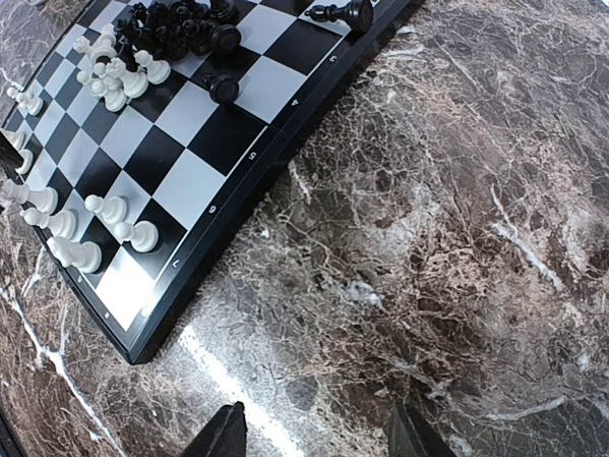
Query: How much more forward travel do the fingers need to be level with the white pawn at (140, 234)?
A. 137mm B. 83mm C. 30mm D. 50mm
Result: B
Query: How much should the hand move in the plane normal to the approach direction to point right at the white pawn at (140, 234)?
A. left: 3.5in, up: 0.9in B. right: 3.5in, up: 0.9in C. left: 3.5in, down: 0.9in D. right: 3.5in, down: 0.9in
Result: A
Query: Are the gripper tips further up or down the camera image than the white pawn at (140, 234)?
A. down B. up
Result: A
